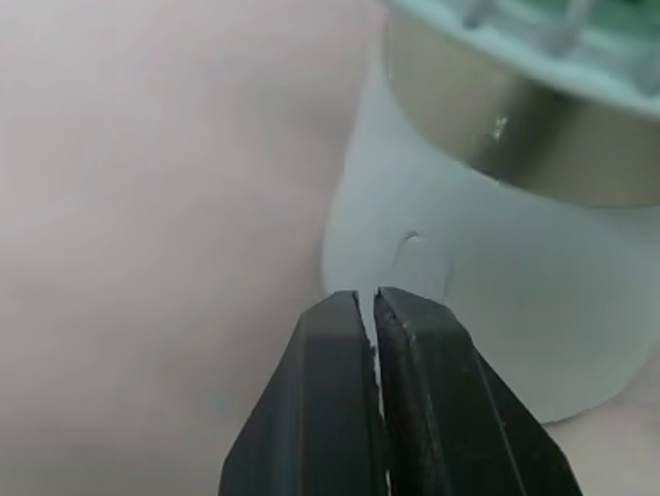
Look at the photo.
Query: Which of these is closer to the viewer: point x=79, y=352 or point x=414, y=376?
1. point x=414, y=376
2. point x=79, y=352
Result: 1
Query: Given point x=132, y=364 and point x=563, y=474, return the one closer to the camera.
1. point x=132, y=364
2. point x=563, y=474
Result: 2
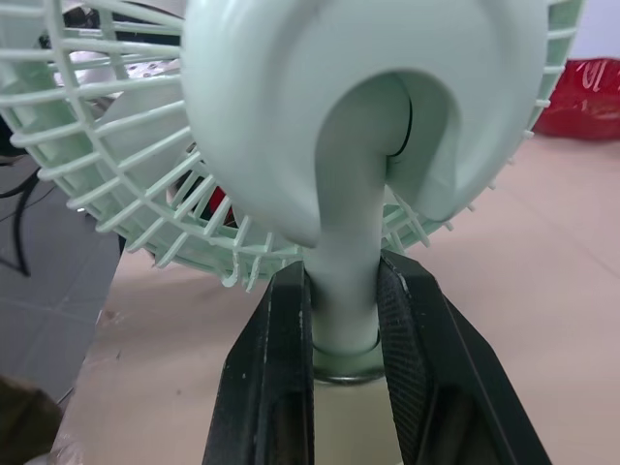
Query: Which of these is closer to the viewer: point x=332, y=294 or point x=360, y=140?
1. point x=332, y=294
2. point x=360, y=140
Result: 2
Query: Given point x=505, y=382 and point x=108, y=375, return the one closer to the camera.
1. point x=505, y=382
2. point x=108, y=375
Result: 1
